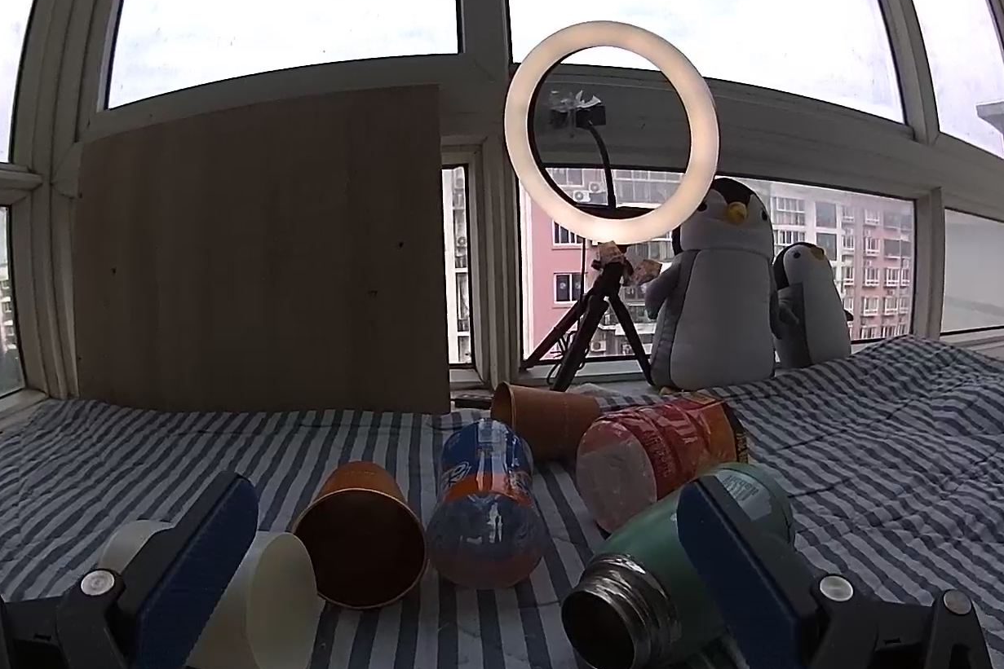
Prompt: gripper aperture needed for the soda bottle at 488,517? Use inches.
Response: Just about 2.1 in.

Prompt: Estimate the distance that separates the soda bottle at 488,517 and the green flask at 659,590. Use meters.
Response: It's about 0.104 m.

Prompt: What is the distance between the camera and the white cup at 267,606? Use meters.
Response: Roughly 0.177 m from the viewpoint.

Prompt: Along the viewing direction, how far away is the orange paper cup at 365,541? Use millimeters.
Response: Looks like 264 mm.

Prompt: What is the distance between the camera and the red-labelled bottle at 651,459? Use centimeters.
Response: 27.2 cm or so.

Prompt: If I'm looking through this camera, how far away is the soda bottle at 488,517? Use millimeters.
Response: The camera is 254 mm from the soda bottle at 488,517.

